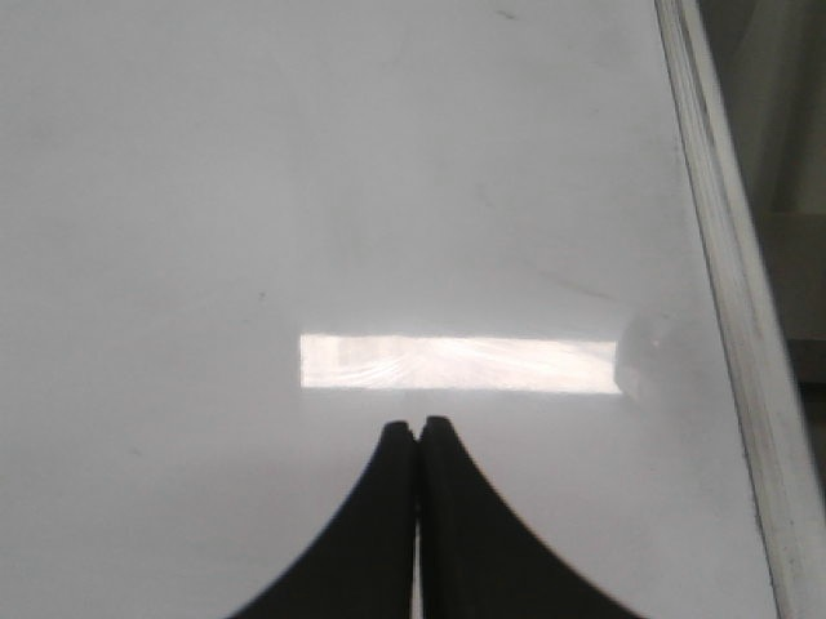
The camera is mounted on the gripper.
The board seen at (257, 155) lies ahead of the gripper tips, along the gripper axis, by 179 millimetres.
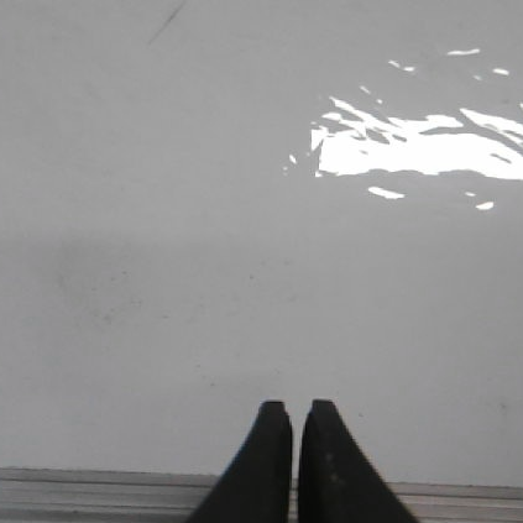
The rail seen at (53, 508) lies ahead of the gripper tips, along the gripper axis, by 20 millimetres.
